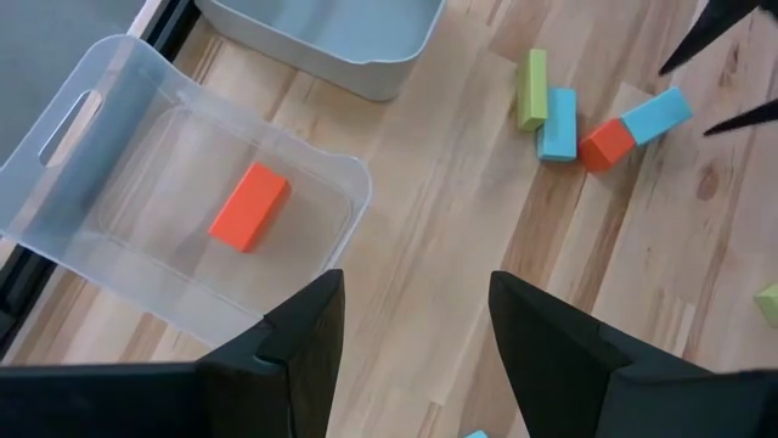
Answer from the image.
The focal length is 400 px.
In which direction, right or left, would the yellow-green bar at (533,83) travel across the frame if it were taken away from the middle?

Right.

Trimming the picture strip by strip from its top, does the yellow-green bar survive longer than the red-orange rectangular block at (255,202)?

No.

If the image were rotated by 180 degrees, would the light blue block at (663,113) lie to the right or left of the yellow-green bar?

Left.

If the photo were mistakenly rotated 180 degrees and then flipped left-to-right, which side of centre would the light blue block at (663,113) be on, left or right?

Right.

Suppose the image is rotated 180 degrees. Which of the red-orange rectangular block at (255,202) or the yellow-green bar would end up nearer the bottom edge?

The yellow-green bar.

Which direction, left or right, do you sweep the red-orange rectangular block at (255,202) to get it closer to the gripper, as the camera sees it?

Right.

